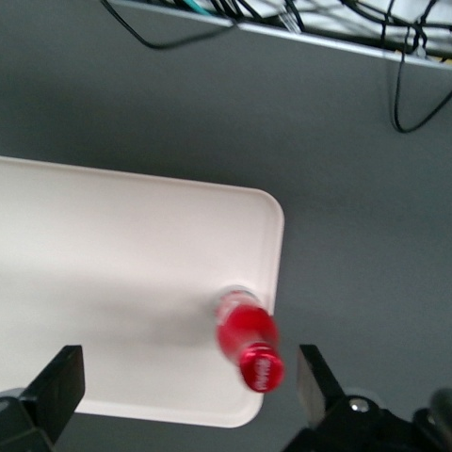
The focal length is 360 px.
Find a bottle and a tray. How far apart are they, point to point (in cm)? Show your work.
Bottle: pixel (248, 338), depth ≈ 24.4 cm
Tray: pixel (73, 274), depth ≈ 37.6 cm
Offset across the image ≈ 16.9 cm
Depth offset = 37.6 − 24.4 = 13.2 cm
Straight-line distance = √(offset across the image² + depth offset²) = √(16.9² + 13.2²) = 21.4 cm
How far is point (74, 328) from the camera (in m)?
0.376
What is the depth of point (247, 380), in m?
0.223
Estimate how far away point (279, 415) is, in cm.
39.0
